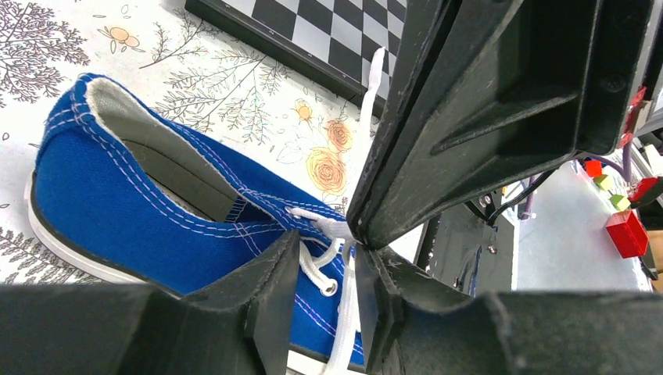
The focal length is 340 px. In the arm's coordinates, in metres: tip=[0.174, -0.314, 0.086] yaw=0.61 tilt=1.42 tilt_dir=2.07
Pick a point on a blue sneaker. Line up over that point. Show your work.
Blue sneaker: at (157, 208)
Going straight down, the gripper lands at: (328, 233)
Offset right in the picture ≈ -0.067 m
Offset up in the picture ≈ 0.000 m
Picture right, in the arm's axes = (cos(yaw), sin(yaw)) = (cos(0.61), sin(0.61)) = (0.820, 0.573)
Picture up, in the arm's axes = (-sin(yaw), cos(yaw)) = (-0.573, 0.820)
Move = offset right * picture right + offset up * picture up = -0.067 * (0.820, 0.573) + 0.000 * (-0.573, 0.820) = (-0.055, -0.038) m
Target = tip + move = (0.174, -0.314) + (-0.055, -0.038) = (0.119, -0.352) m
Distance to move = sqrt((-0.055)^2 + (-0.038)^2) = 0.067 m
Lined up before the move (within 0.02 m)? 0.067 >= 0.02, so no
